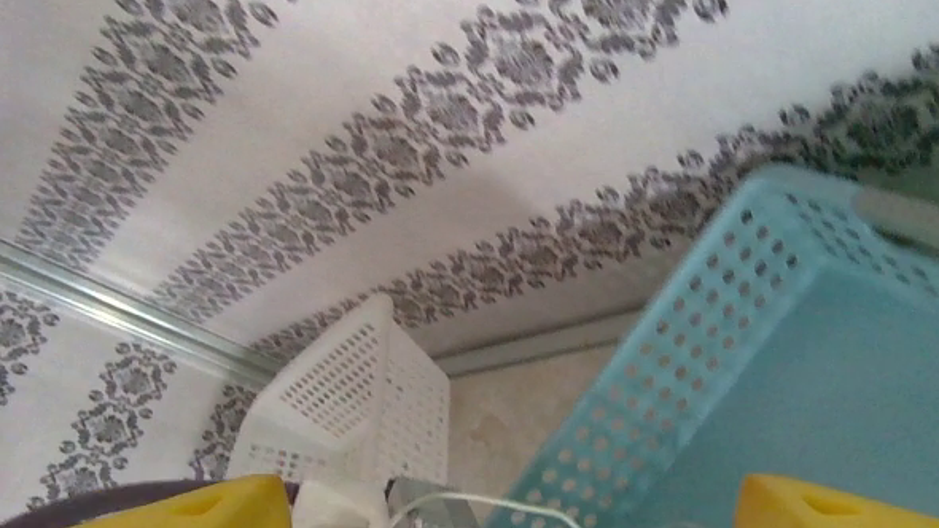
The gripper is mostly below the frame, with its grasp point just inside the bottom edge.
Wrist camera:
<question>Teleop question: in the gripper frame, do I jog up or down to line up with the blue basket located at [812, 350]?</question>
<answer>Down</answer>
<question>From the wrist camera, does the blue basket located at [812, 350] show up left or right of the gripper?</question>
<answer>Right</answer>
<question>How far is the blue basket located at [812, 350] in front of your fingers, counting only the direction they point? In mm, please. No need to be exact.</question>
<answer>218 mm</answer>
